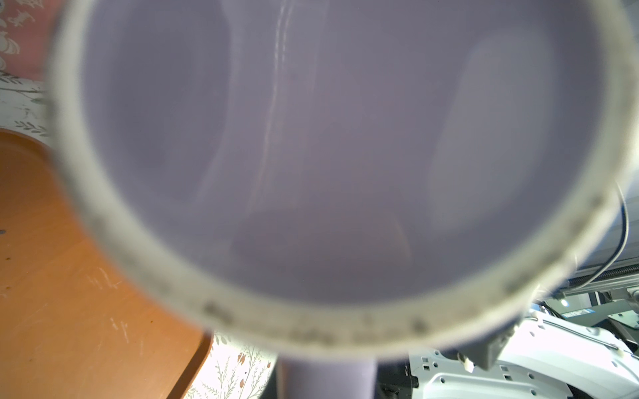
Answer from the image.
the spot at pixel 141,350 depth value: 21.1 cm.
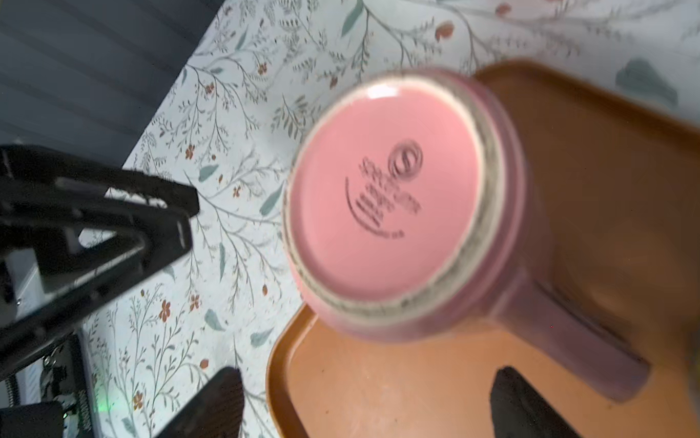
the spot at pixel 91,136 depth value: 52.9 cm.
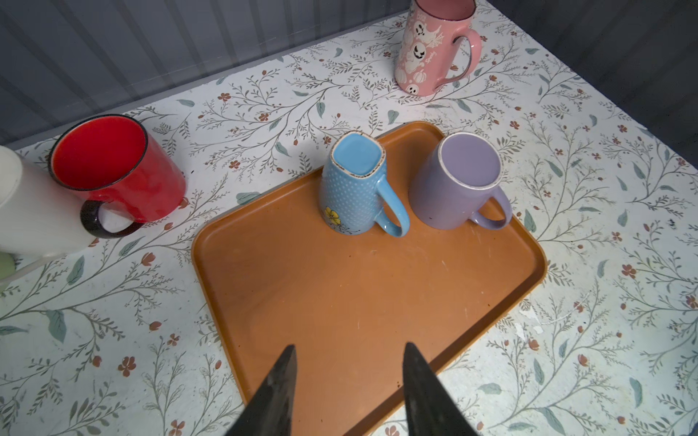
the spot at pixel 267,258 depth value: 29.8 cm.
